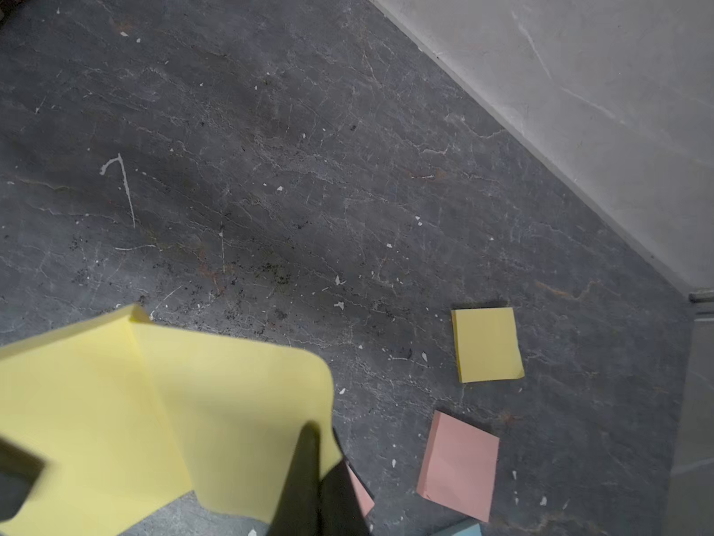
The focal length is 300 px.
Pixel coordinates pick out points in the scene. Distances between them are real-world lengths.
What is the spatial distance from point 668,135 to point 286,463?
0.57 meters

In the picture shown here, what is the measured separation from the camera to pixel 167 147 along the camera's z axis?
0.28 meters

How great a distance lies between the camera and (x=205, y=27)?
31.6 cm

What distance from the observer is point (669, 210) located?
49.3cm

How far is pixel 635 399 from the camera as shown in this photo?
0.47 meters

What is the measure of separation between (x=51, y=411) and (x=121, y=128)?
277 millimetres

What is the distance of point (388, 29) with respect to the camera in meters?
0.42

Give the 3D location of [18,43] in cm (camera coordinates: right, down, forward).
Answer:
(-31.0, -19.2, 24.1)

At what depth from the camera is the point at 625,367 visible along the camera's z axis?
1.546ft

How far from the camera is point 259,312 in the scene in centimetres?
28.3

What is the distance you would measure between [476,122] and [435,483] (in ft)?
1.40

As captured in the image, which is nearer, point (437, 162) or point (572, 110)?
point (437, 162)

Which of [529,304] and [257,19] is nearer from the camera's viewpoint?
[257,19]

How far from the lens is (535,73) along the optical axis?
0.44 metres

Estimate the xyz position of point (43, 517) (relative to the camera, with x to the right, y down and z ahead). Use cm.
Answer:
(-10.8, 8.0, 9.1)

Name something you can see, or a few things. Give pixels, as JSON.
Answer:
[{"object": "yellow page", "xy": [244, 403]}]

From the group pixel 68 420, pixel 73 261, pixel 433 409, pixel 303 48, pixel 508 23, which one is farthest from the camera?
pixel 508 23

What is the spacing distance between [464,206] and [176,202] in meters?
0.34
